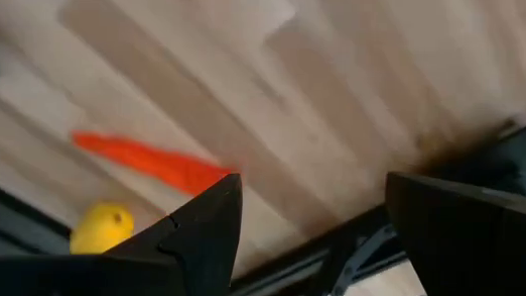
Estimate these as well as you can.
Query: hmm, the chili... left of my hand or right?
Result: left
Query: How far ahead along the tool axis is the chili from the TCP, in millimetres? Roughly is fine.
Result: 170
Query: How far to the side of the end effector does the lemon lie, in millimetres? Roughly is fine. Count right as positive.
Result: -175
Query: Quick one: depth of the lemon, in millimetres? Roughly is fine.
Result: 289
